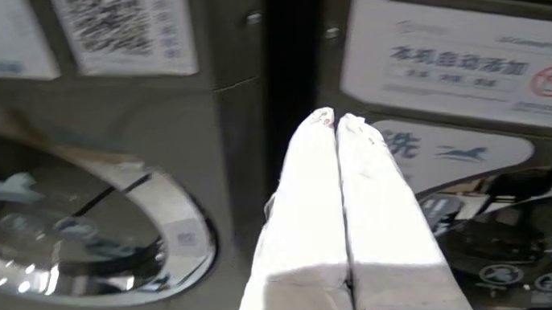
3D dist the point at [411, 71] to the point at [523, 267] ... 15.8 inches
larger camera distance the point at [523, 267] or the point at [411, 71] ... the point at [523, 267]
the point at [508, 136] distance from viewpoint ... 17.8 inches
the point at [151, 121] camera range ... 20.1 inches
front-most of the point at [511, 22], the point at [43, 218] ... the point at [511, 22]
